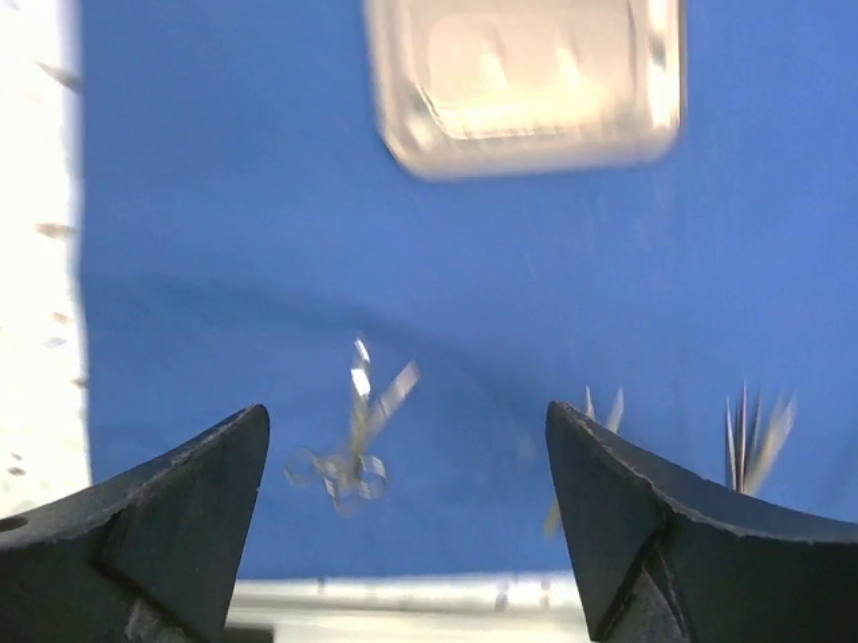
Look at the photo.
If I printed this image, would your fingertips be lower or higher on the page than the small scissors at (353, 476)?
In the image, the fingertips appear higher than the small scissors at (353, 476).
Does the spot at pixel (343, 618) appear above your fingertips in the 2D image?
No.
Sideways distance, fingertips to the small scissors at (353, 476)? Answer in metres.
From here, 0.062 metres left.
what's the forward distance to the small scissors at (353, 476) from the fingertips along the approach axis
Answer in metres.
Roughly 0.118 metres ahead of the tips.
